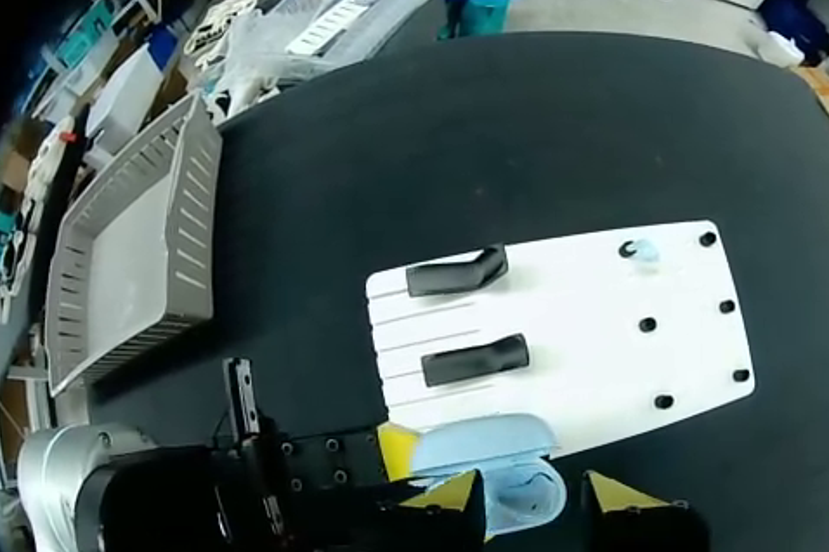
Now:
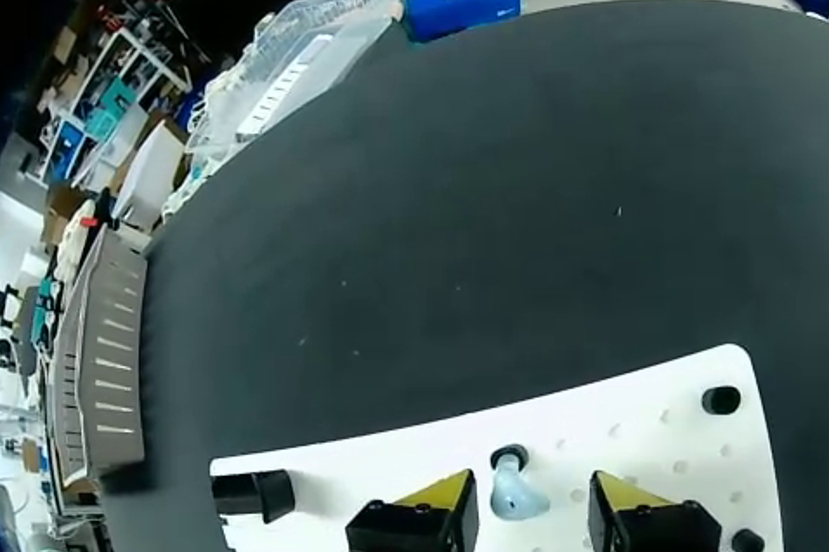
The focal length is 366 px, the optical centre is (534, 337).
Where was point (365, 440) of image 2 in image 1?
[542, 242]
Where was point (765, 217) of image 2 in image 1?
[722, 174]
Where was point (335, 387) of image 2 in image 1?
[511, 218]
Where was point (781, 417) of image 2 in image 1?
[731, 259]
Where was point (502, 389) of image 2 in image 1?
[612, 225]
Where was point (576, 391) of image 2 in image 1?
[649, 226]
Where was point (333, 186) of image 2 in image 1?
[489, 107]
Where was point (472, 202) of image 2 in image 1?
[589, 138]
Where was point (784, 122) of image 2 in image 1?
[736, 131]
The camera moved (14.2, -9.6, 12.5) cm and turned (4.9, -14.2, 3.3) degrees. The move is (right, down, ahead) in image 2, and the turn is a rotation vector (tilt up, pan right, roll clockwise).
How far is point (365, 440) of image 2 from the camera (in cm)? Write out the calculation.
In image 1: (542, 242)
Lens distortion: too large to triangulate
Estimated depth: about 14.2 cm
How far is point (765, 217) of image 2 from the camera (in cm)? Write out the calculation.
In image 1: (722, 174)
Lens distortion: too large to triangulate
Estimated depth: about 14.5 cm
